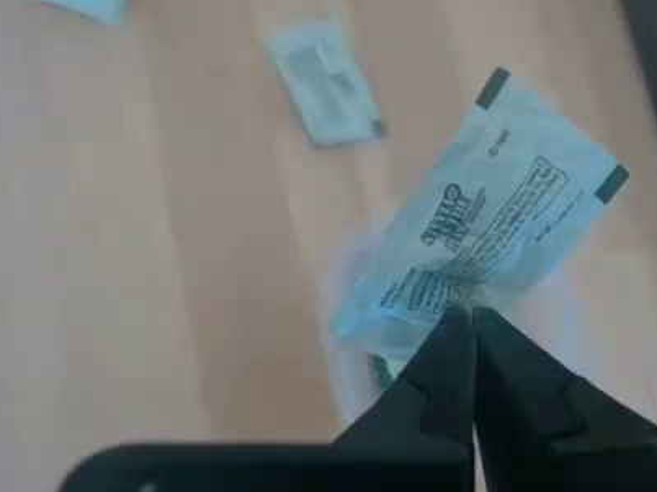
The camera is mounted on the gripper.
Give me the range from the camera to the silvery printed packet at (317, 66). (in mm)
approximately 231 mm
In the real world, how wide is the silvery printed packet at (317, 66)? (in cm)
approximately 3.2 cm
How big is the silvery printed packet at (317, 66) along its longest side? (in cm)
approximately 5.6 cm
